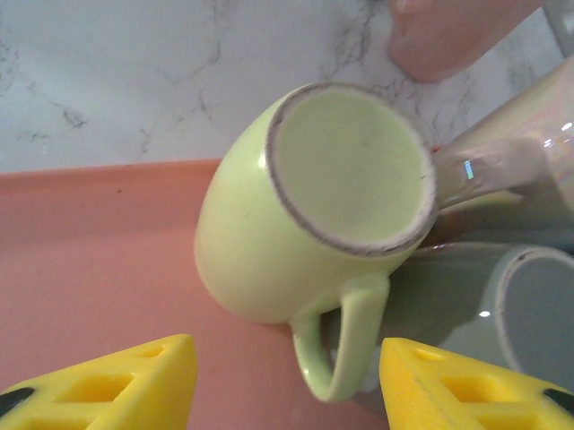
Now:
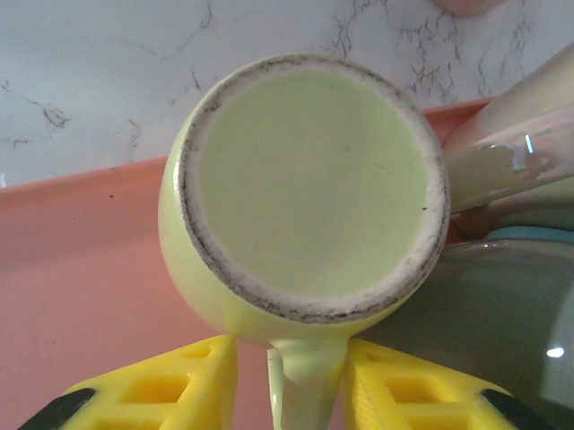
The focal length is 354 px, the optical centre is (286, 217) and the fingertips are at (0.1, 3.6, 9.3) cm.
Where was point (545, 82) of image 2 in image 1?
[480, 132]
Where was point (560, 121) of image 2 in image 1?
[488, 152]
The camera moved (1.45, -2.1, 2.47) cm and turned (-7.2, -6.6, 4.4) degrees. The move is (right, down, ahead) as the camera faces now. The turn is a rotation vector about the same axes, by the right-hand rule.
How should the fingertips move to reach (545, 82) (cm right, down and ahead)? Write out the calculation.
In image 1: (480, 132)
Lens distortion: small
Without the rotation = (480, 132) rotated by (7.2, 6.6, -4.4) degrees = (537, 56)
Disparity in y = 56 - 82 = -26 px
Pixels from centre = 56 - 217 = -161 px
Depth = (focal length * move down - pixels from centre * move ahead) / disparity = (354 * (-2.1) - (-161) * 2.47) / (-26) = (-743.4 - (-397.67)) / (-26) = -345.73 / (-26) = 13.3 cm
Right of the camera ~ 9.9 cm
Down from the camera ~ -5.1 cm
Offset = (right, down, depth) - fingertips = (9.9, -5.1, 13.3) - (0.1, 3.6, 9.3) = (9.8, -8.7, 4.0) cm
Would closing now pinch that exact spot? no
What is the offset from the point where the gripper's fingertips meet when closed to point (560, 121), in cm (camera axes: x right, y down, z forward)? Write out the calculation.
In image 1: (488, 152)
Lens distortion: small
Without the rotation = (488, 152) rotated by (7.2, 6.6, -4.4) degrees = (547, 78)
Disparity in y = 78 - 121 = -43 px
Pixels from centre = 78 - 217 = -139 px
Depth = (focal length * move down - pixels from centre * move ahead) / disparity = (354 * (-2.1) - (-139) * 2.47) / (-43) = (-743.4 - (-343.33)) / (-43) = -400.07 / (-43) = 9.3 cm
Right of the camera = (x - centre x) * depth / focal length = (560 - 286) * 9.3 / 354 = 7.2 cm
Down from the camera = (y - centre y) * depth / focal length = (121 - 217) * 9.3 / 354 = -2.5 cm
Offset = (right, down, depth) - fingertips = (7.2, -2.5, 9.3) - (0.1, 3.6, 9.3) = (7.1, -6.1, 0.0) cm
Would closing now pinch that exact spot? no
